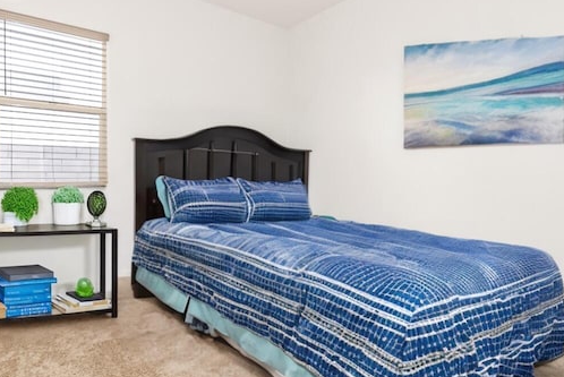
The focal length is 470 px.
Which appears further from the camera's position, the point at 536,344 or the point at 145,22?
the point at 145,22

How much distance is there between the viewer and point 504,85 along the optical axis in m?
3.00

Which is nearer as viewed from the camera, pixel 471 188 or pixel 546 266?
pixel 546 266

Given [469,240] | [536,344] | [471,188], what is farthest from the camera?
[471,188]

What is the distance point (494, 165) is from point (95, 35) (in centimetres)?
300

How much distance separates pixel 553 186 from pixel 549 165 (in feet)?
0.41

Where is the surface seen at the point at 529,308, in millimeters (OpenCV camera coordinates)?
(995, 482, 1904)

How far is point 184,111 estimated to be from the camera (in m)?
4.01

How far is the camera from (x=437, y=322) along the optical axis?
4.77 feet

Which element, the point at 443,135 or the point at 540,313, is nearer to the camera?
the point at 540,313

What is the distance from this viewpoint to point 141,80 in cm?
375

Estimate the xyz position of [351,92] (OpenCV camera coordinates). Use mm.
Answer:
(615, -850, 4116)

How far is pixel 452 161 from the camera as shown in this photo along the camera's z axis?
3.33 meters

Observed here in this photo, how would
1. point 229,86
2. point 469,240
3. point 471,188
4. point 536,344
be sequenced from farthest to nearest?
point 229,86, point 471,188, point 469,240, point 536,344

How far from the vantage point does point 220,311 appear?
7.64 feet

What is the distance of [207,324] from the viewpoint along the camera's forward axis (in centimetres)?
253

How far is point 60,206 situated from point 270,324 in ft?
5.95

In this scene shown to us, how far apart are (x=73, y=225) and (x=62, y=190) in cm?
25

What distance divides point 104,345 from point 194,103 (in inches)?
89.2

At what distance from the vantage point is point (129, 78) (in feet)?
12.1

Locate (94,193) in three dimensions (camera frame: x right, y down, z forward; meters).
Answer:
(-1.22, 0.03, 3.06)

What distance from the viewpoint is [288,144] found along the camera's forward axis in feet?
15.6

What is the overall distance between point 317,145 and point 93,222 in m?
2.21
